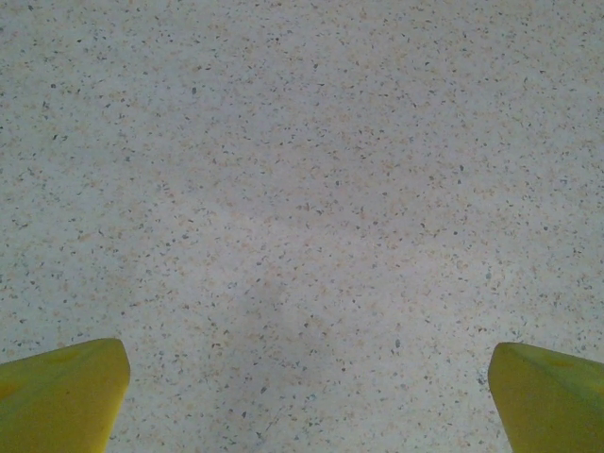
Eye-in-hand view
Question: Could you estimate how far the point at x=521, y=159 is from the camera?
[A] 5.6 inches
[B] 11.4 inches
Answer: [B] 11.4 inches

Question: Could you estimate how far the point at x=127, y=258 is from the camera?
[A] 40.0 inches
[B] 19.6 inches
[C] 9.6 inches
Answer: [C] 9.6 inches

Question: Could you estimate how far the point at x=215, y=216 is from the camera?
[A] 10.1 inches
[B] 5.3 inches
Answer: [A] 10.1 inches

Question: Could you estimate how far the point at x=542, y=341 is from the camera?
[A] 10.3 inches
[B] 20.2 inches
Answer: [A] 10.3 inches

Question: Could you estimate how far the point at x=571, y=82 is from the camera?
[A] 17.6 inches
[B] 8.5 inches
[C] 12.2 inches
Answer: [C] 12.2 inches

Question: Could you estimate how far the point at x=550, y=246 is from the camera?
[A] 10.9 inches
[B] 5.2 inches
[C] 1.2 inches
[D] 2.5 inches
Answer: [A] 10.9 inches

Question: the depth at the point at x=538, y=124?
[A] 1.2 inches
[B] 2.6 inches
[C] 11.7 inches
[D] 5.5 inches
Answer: [C] 11.7 inches

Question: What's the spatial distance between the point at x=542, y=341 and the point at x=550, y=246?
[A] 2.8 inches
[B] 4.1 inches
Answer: [A] 2.8 inches

